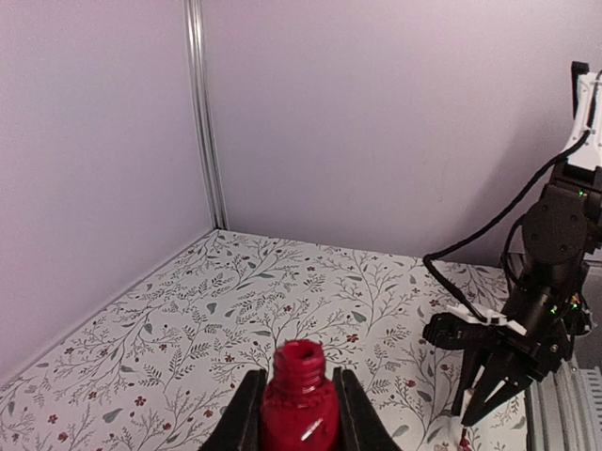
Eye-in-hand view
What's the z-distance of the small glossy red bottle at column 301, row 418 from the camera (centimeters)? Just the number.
6.3
